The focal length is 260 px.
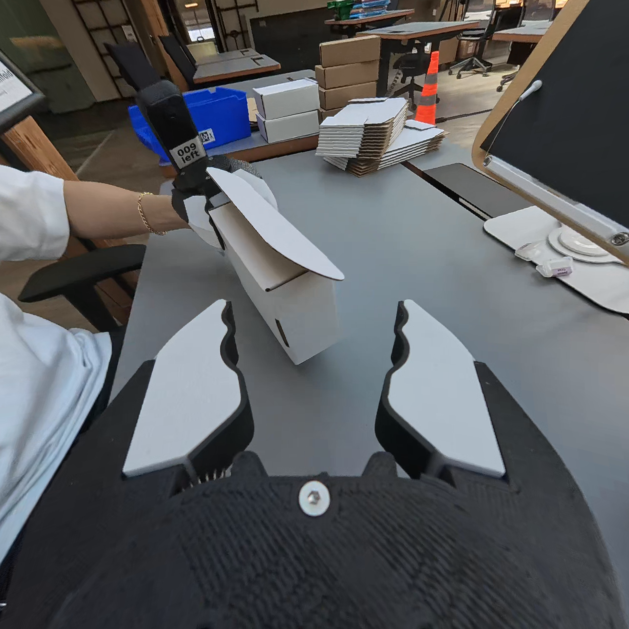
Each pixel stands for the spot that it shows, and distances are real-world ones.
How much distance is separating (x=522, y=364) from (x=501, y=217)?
0.946 feet

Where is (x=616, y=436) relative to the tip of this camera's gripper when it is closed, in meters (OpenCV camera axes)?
(0.258, 0.112, 0.081)

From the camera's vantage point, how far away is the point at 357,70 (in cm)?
70.6

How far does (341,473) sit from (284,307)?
15.2cm

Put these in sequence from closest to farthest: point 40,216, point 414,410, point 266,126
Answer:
point 414,410 → point 40,216 → point 266,126

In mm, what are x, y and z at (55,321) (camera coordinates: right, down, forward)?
(-1440, 37, 1469)

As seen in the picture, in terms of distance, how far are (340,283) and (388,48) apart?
12.132ft

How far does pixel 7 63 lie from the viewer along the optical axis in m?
0.548

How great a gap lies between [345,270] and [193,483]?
1.178 feet

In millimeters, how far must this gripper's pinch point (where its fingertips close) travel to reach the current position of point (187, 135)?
299

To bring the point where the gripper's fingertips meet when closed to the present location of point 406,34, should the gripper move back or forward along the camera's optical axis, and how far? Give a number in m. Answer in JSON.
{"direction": "forward", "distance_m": 2.172}

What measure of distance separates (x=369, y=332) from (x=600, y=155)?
0.287m

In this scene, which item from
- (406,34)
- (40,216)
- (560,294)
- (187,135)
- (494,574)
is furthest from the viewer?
(406,34)

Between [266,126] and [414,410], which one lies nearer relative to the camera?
[414,410]

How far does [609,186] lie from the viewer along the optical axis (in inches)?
9.94

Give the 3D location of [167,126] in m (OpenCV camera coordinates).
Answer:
(-0.161, -0.205, 0.288)

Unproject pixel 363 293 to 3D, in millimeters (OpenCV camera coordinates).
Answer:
(68, -29, 365)

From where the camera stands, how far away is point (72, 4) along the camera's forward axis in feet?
15.054

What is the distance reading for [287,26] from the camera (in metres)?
4.778

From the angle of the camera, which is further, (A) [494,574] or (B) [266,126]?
(B) [266,126]

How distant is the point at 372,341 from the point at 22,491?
1.320ft

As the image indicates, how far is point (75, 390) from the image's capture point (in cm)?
33.6

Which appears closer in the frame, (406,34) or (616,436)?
(616,436)

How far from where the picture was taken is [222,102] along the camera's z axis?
70.9cm

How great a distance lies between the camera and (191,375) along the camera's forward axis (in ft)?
0.267

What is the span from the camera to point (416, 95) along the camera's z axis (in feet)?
11.453

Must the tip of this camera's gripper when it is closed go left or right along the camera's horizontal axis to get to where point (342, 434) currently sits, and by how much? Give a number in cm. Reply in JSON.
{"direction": "right", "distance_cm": 2.6}
